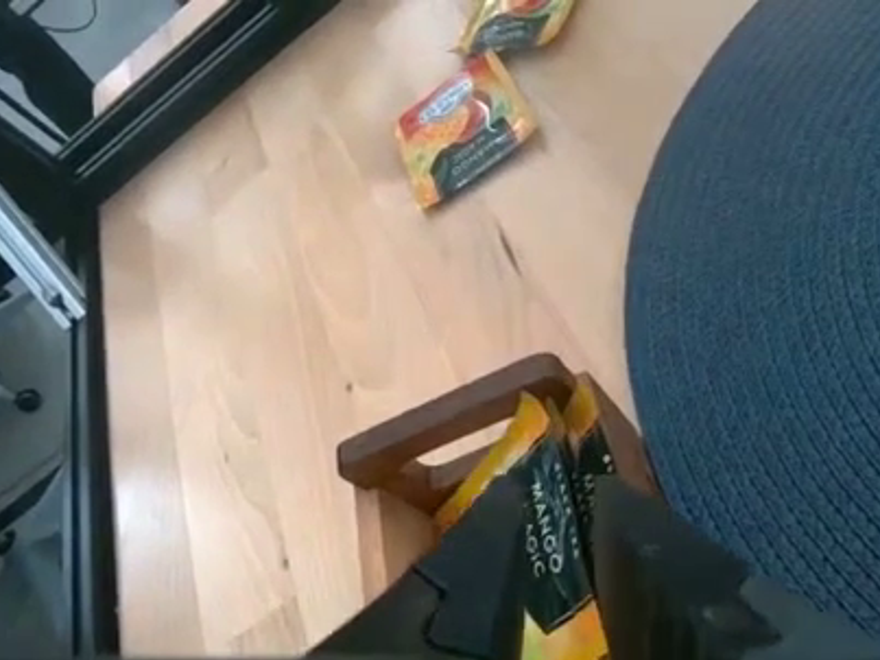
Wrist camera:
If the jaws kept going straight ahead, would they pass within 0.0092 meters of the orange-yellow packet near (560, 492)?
No
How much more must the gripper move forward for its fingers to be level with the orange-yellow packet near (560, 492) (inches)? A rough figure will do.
The orange-yellow packet near (560, 492) is 2 inches ahead.
